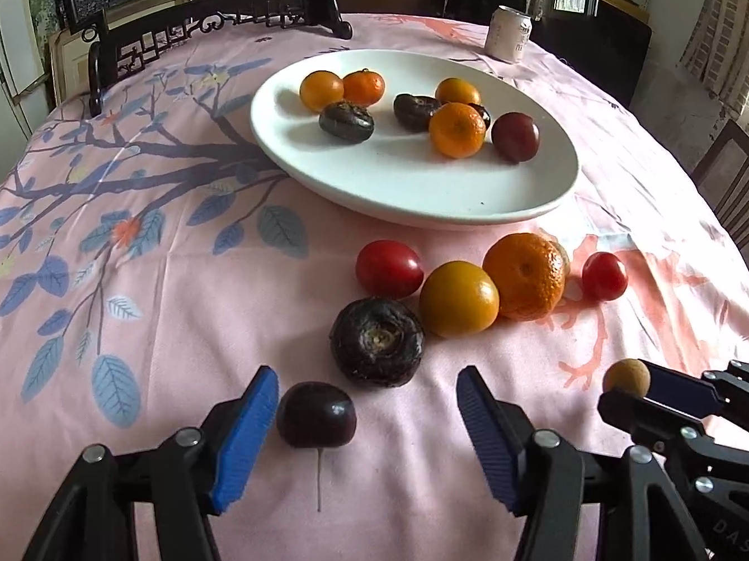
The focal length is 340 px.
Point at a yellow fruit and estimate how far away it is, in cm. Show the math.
Pixel: (458, 298)
Edges: (418, 303), (497, 293)
Size in the image = sqrt((497 - 418)^2 + (303 - 293)^2) = 80 px
Real size ≈ 3.7 cm
Depth = focal length * real size / size in the image = 340 * 3.7 / 80 = 15.7 cm
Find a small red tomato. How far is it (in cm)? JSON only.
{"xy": [604, 276], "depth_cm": 16.9}
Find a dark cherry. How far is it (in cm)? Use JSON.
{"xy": [317, 413], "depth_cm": 11.9}
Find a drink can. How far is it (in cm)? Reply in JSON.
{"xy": [508, 33], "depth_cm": 38.6}
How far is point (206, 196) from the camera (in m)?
0.207
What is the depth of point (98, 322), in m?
0.149
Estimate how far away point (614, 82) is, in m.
1.092
